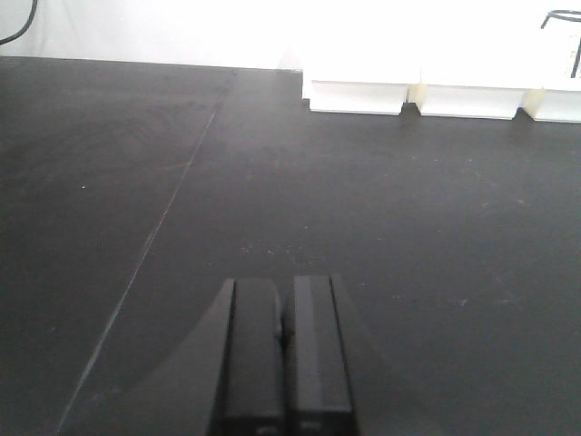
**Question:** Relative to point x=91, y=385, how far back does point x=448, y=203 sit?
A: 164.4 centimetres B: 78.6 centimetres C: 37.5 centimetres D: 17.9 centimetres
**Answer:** D

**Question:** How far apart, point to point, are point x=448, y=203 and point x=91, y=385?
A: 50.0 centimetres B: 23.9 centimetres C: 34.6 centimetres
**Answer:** C

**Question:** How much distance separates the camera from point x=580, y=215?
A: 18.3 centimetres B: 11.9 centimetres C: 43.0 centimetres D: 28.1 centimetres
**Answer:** C

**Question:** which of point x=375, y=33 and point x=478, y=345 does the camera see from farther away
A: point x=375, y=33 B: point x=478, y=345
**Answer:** A

